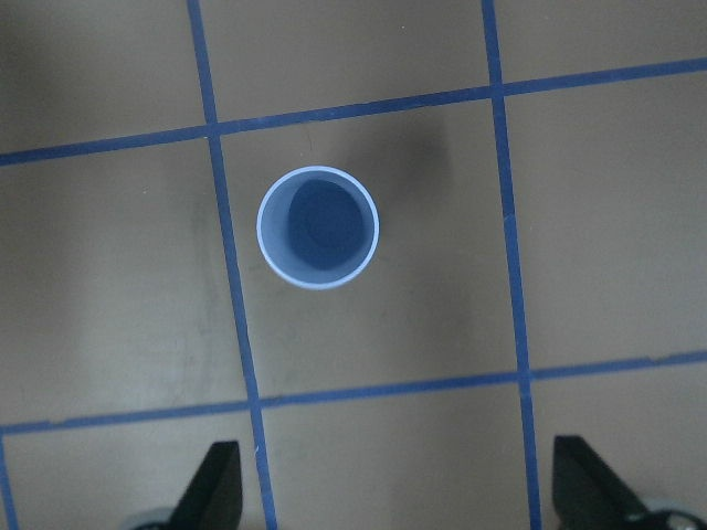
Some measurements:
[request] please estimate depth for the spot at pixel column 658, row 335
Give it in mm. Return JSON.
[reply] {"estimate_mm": 431}
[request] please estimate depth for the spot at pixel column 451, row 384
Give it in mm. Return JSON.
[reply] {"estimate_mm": 443}
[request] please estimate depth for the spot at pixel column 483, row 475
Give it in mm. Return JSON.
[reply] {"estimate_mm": 452}
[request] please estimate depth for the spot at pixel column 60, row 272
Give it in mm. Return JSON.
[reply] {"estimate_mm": 446}
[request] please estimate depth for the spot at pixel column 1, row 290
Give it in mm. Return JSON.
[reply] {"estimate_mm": 450}
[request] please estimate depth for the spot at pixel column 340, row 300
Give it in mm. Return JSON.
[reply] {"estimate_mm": 438}
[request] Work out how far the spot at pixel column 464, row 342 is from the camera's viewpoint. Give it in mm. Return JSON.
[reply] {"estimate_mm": 438}
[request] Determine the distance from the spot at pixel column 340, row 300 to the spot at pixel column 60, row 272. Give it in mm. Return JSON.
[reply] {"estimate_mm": 246}
